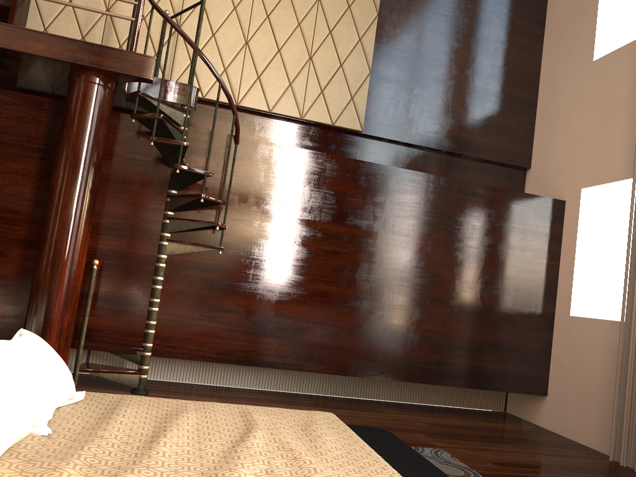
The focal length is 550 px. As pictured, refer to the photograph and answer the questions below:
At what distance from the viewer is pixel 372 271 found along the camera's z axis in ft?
15.1

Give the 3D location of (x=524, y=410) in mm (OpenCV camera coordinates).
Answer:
(1950, 1621, 5200)

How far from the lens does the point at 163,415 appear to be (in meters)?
2.11

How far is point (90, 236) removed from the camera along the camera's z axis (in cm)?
407

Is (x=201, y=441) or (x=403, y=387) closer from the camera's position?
(x=201, y=441)

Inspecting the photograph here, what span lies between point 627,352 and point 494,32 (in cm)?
341

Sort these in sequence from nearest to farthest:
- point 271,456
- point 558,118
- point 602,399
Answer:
point 271,456 < point 602,399 < point 558,118

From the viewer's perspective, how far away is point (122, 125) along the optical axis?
417 cm

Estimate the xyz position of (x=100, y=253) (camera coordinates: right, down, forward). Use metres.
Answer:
(-1.61, 0.11, 4.08)

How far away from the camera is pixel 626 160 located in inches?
175

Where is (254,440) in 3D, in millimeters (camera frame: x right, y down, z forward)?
(-216, 685, 1873)

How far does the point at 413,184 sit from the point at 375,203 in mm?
385

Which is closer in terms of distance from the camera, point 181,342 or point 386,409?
point 181,342

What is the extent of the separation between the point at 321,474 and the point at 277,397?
122 inches

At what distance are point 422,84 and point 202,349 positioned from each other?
3.30 meters

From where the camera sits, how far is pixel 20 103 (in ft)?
13.2

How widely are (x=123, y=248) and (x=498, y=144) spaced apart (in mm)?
3770

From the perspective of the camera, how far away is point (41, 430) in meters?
1.66

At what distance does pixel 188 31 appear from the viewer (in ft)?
16.1

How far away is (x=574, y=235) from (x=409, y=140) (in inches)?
68.6

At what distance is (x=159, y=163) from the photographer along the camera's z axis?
4.23m

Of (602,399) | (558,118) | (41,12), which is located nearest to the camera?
(602,399)

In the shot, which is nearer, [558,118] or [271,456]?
[271,456]
